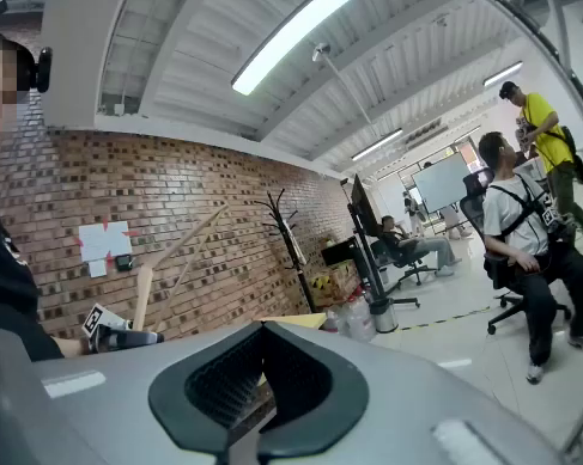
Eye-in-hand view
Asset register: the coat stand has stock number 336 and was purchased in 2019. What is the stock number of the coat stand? Stock number 336
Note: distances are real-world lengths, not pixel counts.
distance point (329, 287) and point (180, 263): About 1.36 m.
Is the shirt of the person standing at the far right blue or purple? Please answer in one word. Yellow
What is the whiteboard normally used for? Writing and drawing with markers
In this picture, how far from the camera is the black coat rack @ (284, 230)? About 1.54 m.
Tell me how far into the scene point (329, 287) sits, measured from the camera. About 1.75 m.
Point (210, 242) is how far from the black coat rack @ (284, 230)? About 0.62 m.
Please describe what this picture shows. A wide-angle view from a gripper shows an indoor workspace with several people, office chairs, a whiteboard and a brick wall.
